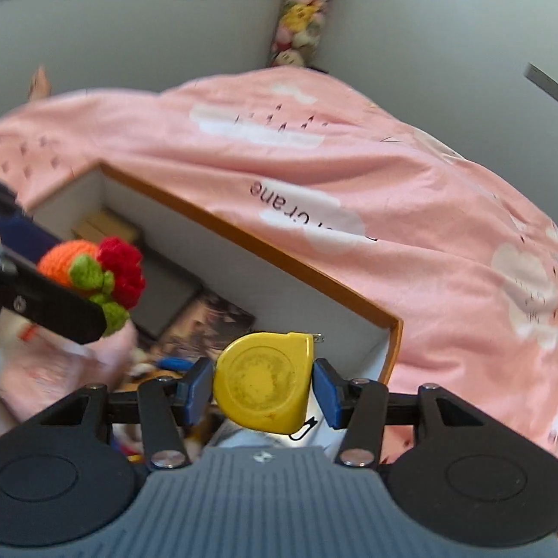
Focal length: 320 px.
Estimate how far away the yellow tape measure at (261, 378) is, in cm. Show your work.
Actual size ≈ 4.4 cm
Edge pixels: (255, 430), (268, 332)
Size in pixels = √((268 - 255)² + (430 - 332)²) = 99 px
Distance = focal length × actual size / size in pixels = 320 × 4.4 / 99 = 14.2 cm
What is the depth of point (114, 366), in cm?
20.2
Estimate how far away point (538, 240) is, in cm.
55.9
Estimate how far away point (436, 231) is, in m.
0.361
